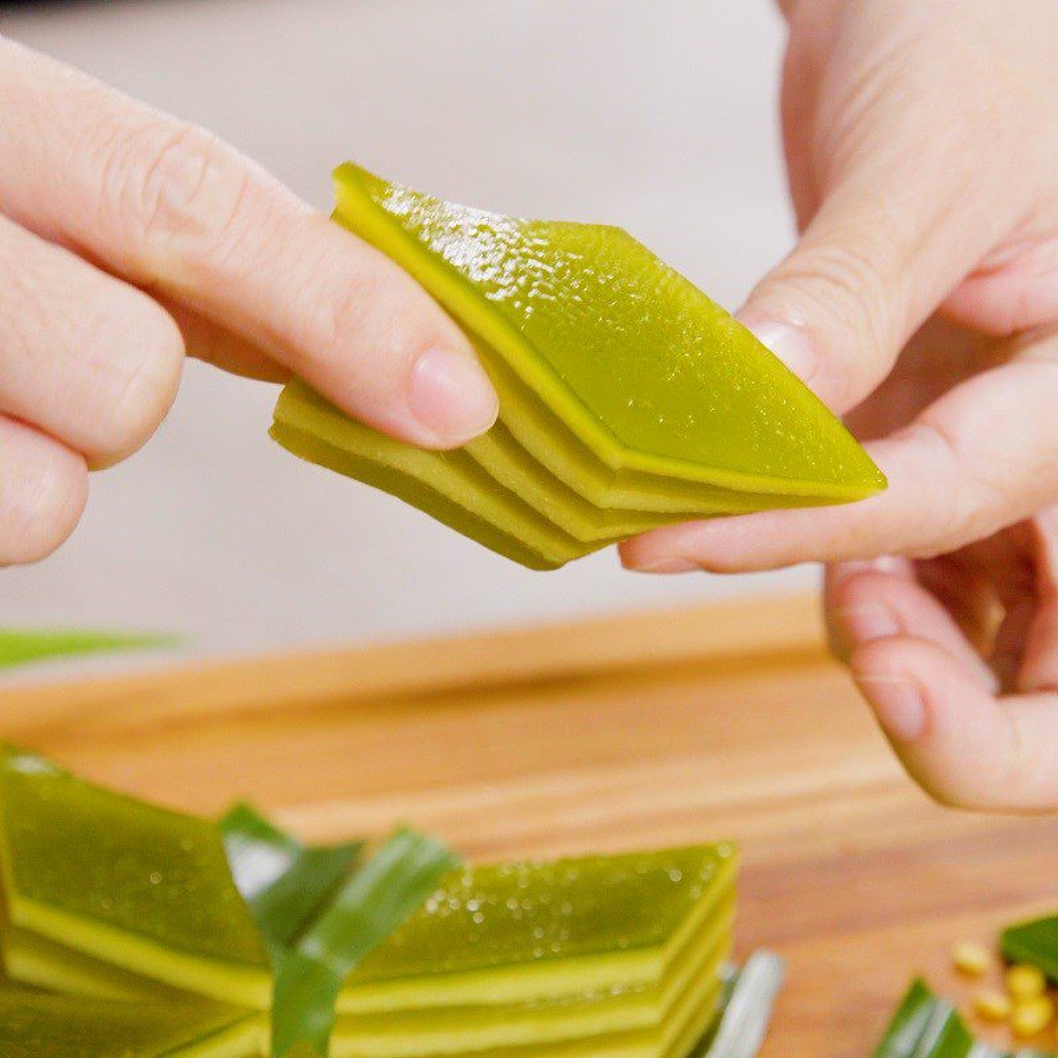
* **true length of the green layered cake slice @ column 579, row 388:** 2.2 inches
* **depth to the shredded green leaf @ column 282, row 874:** 11.1 inches
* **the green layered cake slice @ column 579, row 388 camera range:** 7.5 inches
